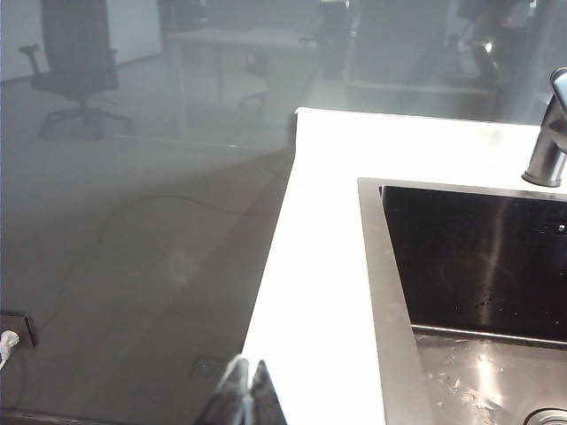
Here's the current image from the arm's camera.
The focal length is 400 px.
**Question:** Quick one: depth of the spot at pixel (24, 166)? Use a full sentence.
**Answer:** The picture puts the spot at pixel (24, 166) at a depth of 651mm.

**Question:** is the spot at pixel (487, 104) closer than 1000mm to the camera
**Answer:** Yes.

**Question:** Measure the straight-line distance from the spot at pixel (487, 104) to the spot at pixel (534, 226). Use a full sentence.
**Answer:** As the crow flies, the spot at pixel (487, 104) to the spot at pixel (534, 226) is 194mm.

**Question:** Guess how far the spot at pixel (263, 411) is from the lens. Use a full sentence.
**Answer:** From the viewpoint of this photo, the spot at pixel (263, 411) is 78mm away.

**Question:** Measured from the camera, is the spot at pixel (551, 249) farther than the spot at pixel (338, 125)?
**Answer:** No.

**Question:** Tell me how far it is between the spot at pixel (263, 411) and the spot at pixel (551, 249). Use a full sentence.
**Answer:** The distance from the spot at pixel (263, 411) to the spot at pixel (551, 249) is 521mm.

